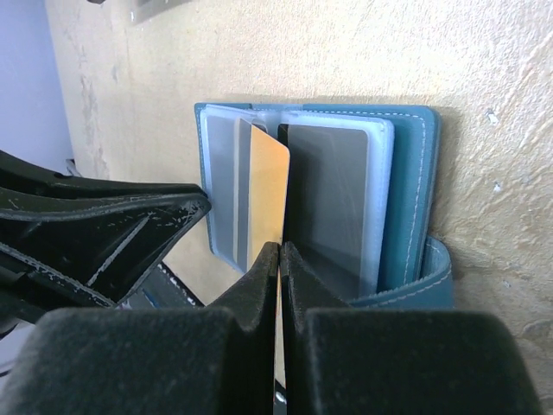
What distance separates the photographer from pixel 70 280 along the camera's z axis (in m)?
0.171

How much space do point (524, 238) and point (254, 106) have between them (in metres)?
0.129

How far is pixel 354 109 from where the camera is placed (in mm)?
125

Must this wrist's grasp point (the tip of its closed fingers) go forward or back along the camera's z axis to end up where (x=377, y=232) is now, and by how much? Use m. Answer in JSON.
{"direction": "back", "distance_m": 0.033}

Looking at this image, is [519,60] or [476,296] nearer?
[519,60]

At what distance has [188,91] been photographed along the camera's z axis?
0.230 meters

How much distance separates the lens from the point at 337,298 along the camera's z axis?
8.6cm

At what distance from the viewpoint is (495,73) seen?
0.091m

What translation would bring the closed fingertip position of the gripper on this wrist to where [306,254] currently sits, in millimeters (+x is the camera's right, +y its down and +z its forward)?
(12, 3, 4)

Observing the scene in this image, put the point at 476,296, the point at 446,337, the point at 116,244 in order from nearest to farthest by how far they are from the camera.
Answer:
1. the point at 446,337
2. the point at 476,296
3. the point at 116,244

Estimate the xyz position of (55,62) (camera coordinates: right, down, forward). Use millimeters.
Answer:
(-407, -268, 602)

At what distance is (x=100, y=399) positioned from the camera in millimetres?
29

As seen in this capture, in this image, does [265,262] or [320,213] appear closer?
[265,262]

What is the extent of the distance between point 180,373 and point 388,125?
3.76 inches

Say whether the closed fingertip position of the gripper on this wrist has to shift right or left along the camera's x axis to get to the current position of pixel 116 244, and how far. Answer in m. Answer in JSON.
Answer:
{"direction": "left", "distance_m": 0.085}

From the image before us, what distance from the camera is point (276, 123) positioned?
150 millimetres

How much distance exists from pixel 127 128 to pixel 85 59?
0.498 ft

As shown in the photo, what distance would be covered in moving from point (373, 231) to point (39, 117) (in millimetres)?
712

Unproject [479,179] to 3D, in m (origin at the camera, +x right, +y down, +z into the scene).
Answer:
(0.059, -0.010, 0.100)

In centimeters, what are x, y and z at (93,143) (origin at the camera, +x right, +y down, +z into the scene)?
(-27.2, -10.0, 48.6)

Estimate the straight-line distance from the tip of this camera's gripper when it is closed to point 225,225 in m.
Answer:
0.062

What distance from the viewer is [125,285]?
0.622 feet

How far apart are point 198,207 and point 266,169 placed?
0.072m

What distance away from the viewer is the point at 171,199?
0.190 meters

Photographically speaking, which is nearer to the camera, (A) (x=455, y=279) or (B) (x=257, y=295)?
(B) (x=257, y=295)

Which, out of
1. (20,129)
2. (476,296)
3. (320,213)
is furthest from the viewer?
(20,129)

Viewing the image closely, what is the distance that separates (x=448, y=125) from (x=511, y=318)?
61 mm
